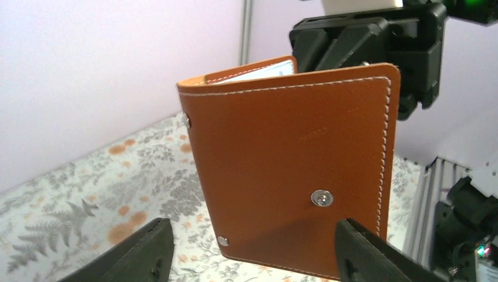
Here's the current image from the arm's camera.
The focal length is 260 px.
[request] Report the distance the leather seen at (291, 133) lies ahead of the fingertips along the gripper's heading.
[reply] 20 mm
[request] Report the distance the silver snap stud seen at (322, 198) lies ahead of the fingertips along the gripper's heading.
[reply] 17 mm
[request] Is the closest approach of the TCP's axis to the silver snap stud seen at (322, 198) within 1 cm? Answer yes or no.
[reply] no
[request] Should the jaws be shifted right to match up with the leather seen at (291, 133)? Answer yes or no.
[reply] yes
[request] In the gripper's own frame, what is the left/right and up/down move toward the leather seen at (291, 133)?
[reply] right: 14 mm; up: 32 mm
